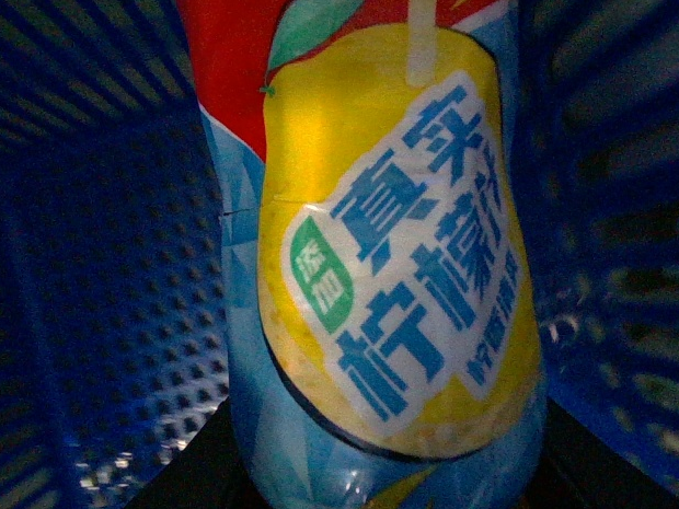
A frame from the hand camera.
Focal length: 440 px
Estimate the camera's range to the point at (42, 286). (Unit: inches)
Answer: The depth is 11.2 inches.
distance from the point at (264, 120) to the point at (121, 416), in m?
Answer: Around 0.279 metres, point to point.
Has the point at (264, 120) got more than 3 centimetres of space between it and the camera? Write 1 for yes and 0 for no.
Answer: 1
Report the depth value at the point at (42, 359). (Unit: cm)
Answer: That's 27.9 centimetres.
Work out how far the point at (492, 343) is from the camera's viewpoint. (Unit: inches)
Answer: 2.5 inches from the camera.
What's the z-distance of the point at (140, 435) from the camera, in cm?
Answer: Close to 27.9 centimetres.
